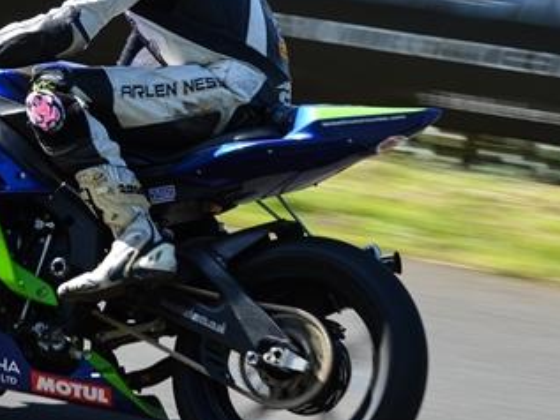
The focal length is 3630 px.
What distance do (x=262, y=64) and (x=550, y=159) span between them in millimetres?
10168

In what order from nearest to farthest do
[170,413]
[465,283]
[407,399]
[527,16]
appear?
[407,399] → [170,413] → [465,283] → [527,16]

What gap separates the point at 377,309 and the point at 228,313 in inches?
23.5

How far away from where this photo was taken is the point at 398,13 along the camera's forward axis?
21.1 metres

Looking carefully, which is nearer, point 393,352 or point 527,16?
point 393,352

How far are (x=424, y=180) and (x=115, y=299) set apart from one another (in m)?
9.45

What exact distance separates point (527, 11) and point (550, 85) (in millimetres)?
446

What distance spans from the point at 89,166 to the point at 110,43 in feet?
38.7

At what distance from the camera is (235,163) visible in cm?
1046

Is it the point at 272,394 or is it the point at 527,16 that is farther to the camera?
the point at 527,16

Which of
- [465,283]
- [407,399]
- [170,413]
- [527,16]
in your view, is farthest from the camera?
[527,16]

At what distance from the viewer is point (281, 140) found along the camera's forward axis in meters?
10.4

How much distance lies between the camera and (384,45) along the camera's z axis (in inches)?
835

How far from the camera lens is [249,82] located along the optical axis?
35.7 feet

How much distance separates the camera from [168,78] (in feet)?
35.3

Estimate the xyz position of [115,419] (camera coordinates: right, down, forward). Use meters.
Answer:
(-0.54, 0.69, 11.99)

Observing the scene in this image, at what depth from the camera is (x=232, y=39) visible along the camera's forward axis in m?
10.9

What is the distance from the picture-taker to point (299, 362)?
34.3 feet

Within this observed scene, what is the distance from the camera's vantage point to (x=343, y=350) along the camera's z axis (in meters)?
10.5

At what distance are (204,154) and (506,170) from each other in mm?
10588

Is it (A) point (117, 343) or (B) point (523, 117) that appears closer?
(A) point (117, 343)

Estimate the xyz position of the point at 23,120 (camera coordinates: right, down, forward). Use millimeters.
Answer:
(-775, -270, 11024)

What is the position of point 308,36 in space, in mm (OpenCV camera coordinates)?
(167, -1032, 21529)
